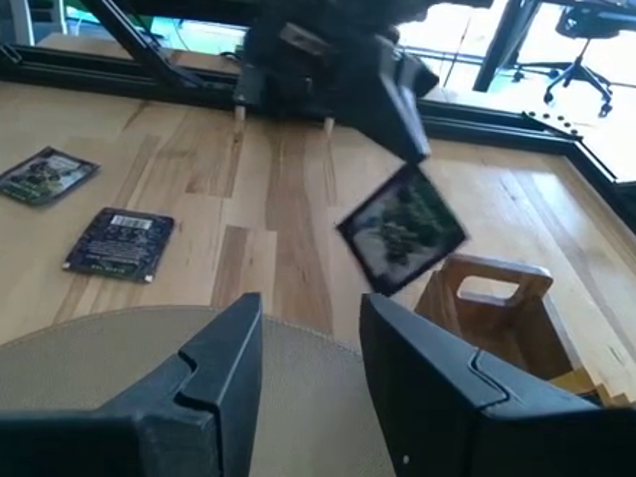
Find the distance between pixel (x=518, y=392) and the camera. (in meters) 0.065 m from the camera.
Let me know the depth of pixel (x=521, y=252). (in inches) It's about 17.4 in away.
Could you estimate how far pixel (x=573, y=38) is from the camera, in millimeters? 3073 mm from the camera.
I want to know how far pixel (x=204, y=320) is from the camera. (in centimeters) Maybe 31.4 cm.
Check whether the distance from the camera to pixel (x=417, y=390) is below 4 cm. no
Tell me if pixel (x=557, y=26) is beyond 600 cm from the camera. no
